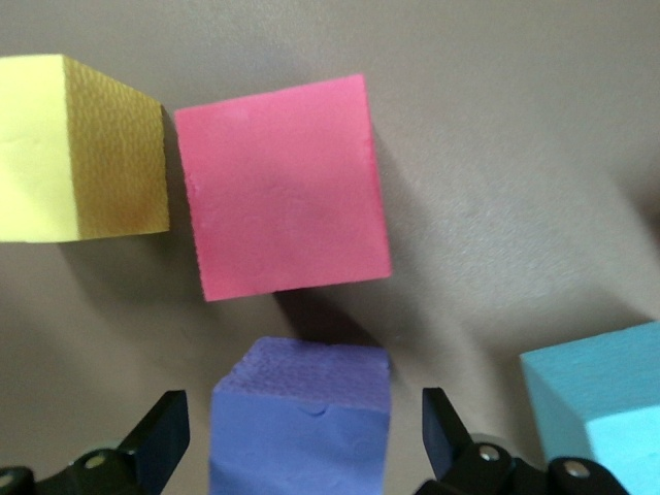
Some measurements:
Prompt: If a spotlight sweeping sideways lit the yellow block @ <84, 155> first and then the blue block @ <594, 387>, which way was it moving, right or left?
Response: Right

Prompt: If the blue block @ <594, 387> and the pink block @ <283, 186> got mixed up and traded places, where would the blue block @ <594, 387> sit relative to the pink block @ <283, 186> afterward, right or left?
Response: Left

Prompt: With zero at the image's left edge, would a horizontal ruler reading at the pink block @ <283, 186> exceed one at the yellow block @ <84, 155>?
Response: Yes

